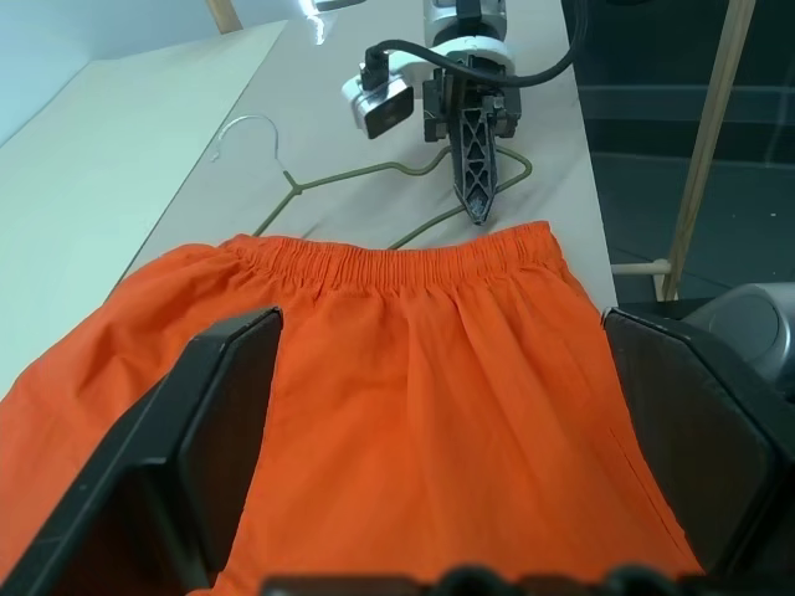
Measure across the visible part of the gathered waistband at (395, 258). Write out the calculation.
True size ≈ 20.3 cm
Endpoints: (252, 265), (561, 251)
Size in pixels = sqrt((561 - 252)^2 + (265 - 251)^2) = 309 px
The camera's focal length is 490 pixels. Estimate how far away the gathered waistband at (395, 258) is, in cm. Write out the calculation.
Distance from the camera = focal length * true size / size in pixels = 490 * 20.3 / 309 = 32.2 cm
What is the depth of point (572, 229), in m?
0.33
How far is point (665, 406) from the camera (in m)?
0.08
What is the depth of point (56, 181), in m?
0.56
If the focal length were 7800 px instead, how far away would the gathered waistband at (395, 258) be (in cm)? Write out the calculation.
Distance from the camera = focal length * true size / size in pixels = 7800 * 20.3 / 309 = 512.4 cm
